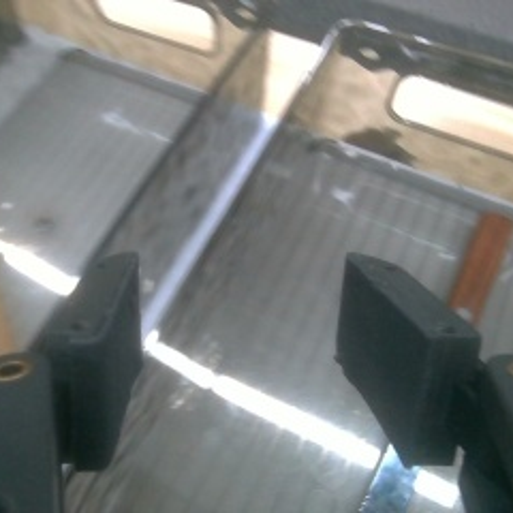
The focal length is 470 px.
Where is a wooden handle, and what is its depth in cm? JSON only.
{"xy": [486, 251], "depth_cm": 23.6}
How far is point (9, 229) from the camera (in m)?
0.257
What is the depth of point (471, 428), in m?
0.067
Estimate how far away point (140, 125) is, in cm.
28.9
